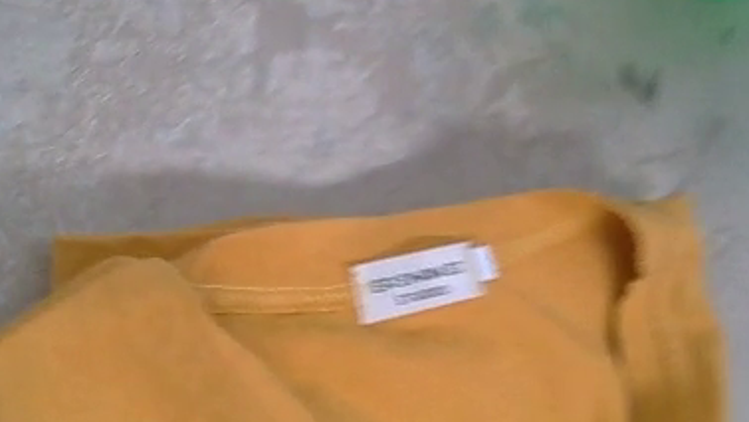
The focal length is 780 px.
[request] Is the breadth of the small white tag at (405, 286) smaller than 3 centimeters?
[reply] yes
